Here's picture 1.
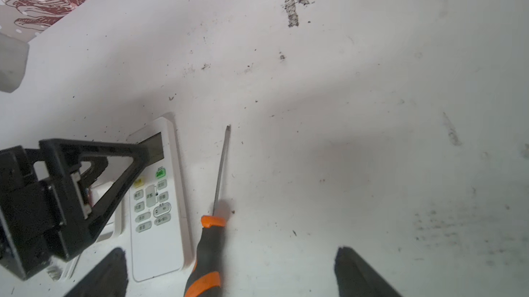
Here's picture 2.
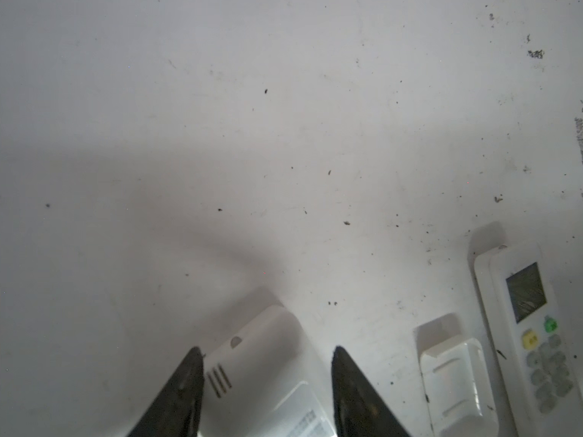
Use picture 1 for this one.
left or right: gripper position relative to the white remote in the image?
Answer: right
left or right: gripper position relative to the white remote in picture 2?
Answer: left
